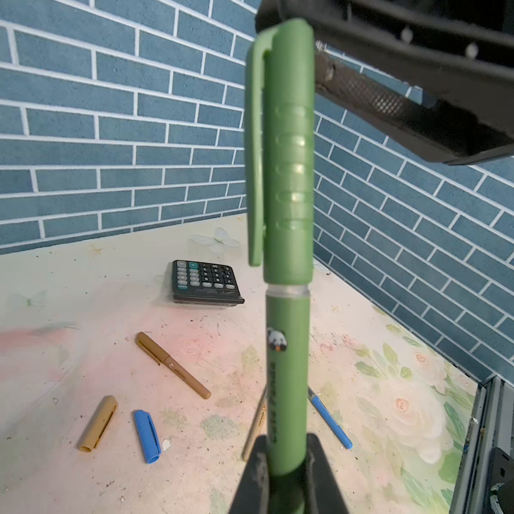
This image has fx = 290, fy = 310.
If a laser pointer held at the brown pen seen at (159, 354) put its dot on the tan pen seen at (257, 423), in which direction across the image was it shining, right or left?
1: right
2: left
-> 1: right
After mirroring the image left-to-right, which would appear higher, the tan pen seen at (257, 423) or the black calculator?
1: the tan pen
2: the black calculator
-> 2: the black calculator
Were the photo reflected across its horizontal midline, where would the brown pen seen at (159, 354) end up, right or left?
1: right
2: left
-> 2: left
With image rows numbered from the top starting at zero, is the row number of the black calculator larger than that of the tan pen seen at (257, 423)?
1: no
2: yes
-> 1: no
